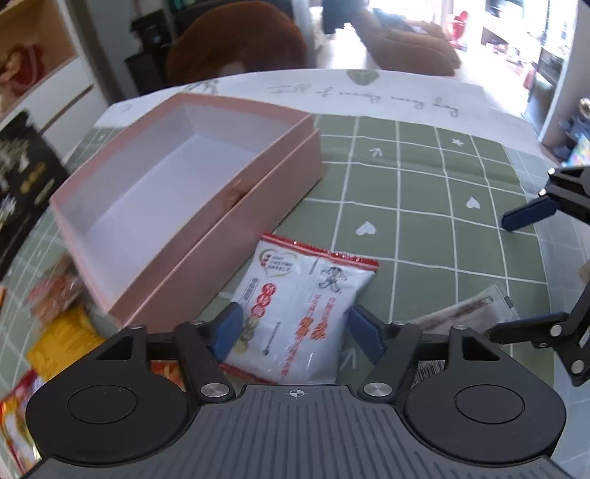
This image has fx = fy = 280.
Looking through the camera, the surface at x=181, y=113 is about 28.5 centimeters away.
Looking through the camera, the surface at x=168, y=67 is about 81.2 centimeters away.
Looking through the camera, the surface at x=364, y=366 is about 15.2 centimeters away.
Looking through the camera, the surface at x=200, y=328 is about 9.4 centimeters away.
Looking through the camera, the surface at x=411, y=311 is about 16.7 centimeters away.
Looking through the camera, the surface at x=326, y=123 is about 29.9 centimeters away.
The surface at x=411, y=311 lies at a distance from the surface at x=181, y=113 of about 31.5 centimeters.
